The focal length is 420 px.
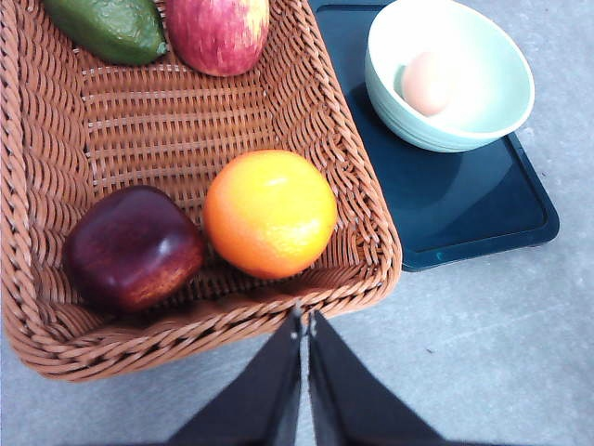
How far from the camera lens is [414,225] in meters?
0.327

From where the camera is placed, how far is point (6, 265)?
189 mm

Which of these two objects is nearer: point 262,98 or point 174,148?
point 174,148

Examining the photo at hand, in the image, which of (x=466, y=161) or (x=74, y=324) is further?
(x=466, y=161)

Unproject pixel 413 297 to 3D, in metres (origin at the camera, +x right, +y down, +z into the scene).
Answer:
(0.075, 0.054, 0.304)

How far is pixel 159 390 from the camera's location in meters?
0.241

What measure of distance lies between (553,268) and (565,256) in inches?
0.72

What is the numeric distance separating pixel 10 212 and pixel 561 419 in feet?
1.173

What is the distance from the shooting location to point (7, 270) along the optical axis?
0.188 m

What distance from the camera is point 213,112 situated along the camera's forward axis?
31.3cm

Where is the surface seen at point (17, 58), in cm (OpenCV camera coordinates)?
(-16.3, -9.1, 23.5)

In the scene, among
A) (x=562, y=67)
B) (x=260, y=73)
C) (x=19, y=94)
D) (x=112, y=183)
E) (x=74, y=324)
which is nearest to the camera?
(x=74, y=324)

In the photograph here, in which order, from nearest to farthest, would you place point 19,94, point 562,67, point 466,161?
point 19,94 → point 466,161 → point 562,67

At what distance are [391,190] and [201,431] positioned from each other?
0.284m

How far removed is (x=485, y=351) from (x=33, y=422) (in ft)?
0.922

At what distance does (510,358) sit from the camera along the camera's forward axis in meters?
0.303

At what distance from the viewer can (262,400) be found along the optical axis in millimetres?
80

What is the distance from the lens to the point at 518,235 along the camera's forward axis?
343mm

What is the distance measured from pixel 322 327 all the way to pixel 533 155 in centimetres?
35.8

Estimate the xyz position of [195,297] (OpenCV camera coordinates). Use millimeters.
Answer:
(-69, 46, 256)

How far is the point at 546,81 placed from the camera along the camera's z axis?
0.442 metres

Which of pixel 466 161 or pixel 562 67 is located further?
pixel 562 67

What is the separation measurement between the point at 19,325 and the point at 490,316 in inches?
11.43
